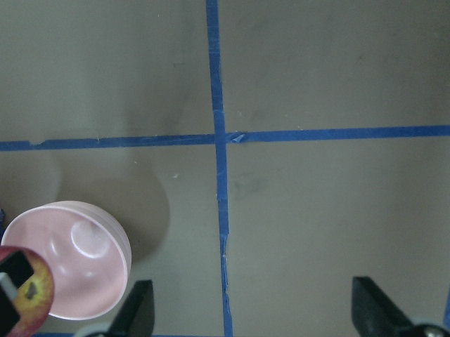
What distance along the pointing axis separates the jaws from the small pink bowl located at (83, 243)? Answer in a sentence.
In the gripper's forward direction, the gap from the tips to the small pink bowl located at (83, 243) measures 17.6 centimeters.
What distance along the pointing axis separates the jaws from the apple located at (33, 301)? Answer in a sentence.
In the gripper's forward direction, the gap from the tips to the apple located at (33, 301) measures 7.5 centimeters.
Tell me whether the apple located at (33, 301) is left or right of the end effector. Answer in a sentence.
The apple located at (33, 301) lies to the gripper's left.
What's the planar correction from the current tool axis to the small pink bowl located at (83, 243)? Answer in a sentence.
In the gripper's own frame, pointing the fingers straight at the small pink bowl located at (83, 243) calls for a shift of 16.3 centimeters left and 3.9 centimeters down.
